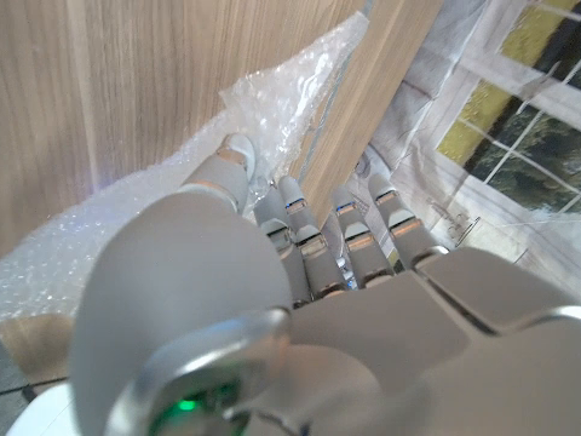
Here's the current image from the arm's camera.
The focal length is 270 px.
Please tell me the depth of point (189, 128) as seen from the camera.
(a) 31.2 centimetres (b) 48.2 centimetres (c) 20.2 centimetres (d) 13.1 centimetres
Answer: a
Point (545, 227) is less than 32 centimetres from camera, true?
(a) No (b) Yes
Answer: a
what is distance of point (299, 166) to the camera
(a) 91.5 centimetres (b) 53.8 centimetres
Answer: b
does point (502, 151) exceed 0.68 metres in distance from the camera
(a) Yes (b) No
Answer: b
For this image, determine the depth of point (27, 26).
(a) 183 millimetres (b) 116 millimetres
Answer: a
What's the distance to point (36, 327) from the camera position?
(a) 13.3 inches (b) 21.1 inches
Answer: a
